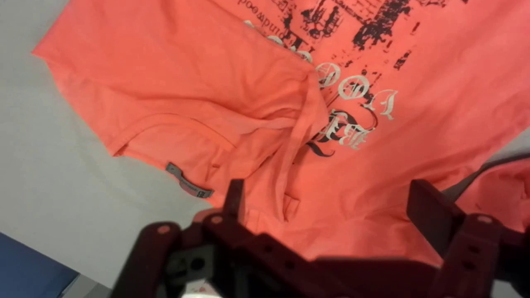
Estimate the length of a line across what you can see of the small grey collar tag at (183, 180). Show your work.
True size ≈ 6.0 cm
Edges: (165, 168), (208, 197)
Size in pixels = √((208 − 165)² + (197 − 168)²) = 52 px
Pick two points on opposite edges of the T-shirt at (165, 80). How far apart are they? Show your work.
True size ≈ 26.6 cm
Edges: (60, 14), (292, 160)
Size in pixels = √((292 − 60)² + (160 − 14)²) = 274 px
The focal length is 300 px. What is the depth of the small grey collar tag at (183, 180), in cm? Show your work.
Depth = focal length × true size ÷ size in pixels = 300 × 6.0 ÷ 52 = 34.6 cm
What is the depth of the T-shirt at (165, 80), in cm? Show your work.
Depth = focal length × true size ÷ size in pixels = 300 × 26.6 ÷ 274 = 29.1 cm
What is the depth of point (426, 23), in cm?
23.8
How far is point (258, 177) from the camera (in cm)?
33.3
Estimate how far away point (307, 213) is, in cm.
34.7
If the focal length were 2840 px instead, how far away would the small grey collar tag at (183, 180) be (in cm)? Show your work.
Depth = focal length × true size ÷ size in pixels = 2840 × 6.0 ÷ 52 = 327.7 cm
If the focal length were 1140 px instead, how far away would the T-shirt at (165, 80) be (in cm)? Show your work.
Depth = focal length × true size ÷ size in pixels = 1140 × 26.6 ÷ 274 = 110.7 cm
